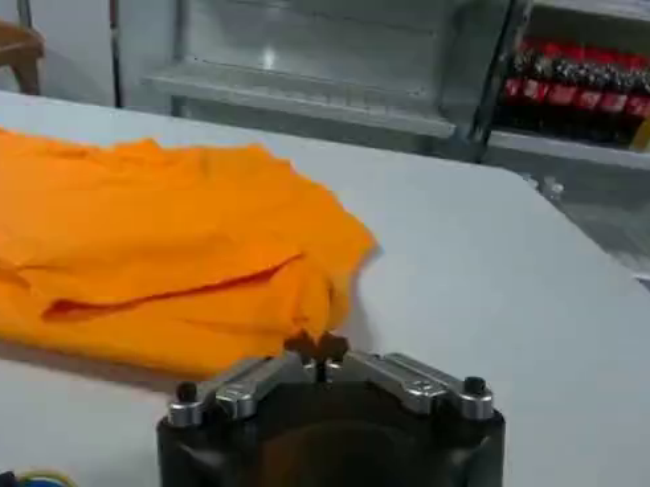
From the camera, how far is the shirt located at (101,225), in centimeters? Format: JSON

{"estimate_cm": 34.7}

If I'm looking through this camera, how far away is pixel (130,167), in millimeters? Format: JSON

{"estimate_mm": 459}

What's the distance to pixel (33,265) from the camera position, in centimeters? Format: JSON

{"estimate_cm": 28.1}

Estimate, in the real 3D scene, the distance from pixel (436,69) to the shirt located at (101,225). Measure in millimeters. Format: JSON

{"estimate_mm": 1429}

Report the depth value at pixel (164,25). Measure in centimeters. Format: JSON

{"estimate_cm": 148.4}

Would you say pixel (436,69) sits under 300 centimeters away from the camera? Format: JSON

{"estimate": true}

